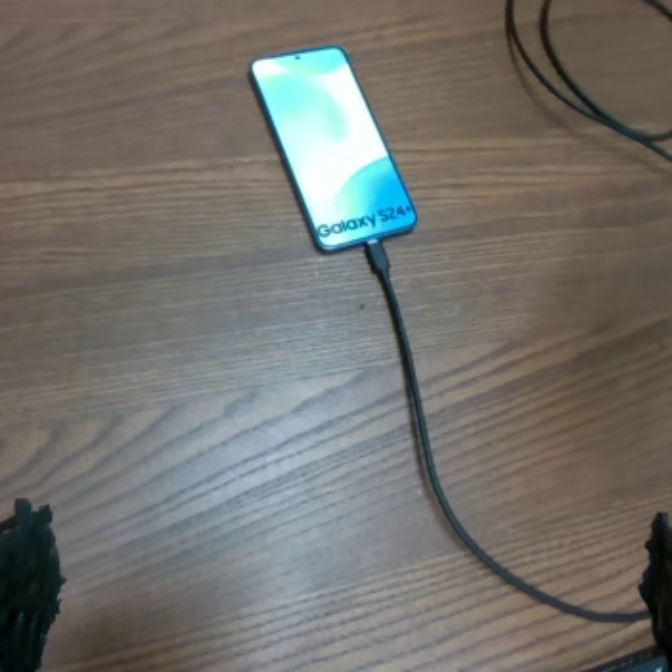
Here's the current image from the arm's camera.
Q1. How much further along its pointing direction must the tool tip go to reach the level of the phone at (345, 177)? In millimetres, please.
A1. 365 millimetres.

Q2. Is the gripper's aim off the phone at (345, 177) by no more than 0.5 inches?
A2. No

